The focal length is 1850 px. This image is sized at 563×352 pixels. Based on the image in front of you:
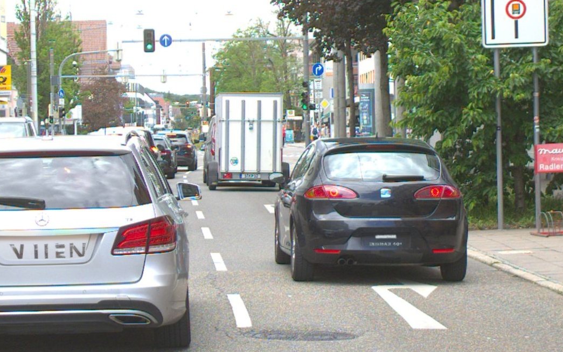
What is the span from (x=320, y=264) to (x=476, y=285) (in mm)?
1539

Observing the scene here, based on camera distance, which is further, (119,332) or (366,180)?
(366,180)

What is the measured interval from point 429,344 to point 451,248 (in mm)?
4501

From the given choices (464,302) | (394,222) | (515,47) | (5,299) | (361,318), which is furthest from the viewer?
(515,47)

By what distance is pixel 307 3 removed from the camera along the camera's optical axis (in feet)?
173

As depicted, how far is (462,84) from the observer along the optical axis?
2619 cm

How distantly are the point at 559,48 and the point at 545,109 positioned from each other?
3.66 ft

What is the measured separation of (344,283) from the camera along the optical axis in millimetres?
18193

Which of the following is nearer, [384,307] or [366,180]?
[384,307]

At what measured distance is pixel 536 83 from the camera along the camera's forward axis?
83.7 ft

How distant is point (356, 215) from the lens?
17576 mm

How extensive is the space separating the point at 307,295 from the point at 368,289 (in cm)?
102

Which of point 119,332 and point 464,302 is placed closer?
point 119,332

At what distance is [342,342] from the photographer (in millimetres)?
13457

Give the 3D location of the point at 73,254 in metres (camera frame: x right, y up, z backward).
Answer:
(-1.30, -0.49, -11.45)

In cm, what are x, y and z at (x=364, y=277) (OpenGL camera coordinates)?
(85, -103, -1892)

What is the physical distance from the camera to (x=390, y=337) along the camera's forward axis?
13.6m

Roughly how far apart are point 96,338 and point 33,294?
0.50 meters

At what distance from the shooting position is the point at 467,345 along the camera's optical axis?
13192 millimetres

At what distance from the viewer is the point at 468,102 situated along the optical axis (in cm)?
2695

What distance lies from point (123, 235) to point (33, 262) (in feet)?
1.93

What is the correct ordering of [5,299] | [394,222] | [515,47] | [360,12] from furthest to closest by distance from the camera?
[360,12] > [515,47] > [394,222] > [5,299]

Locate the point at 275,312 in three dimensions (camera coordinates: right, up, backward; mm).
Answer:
(-51, -1119, -15187)
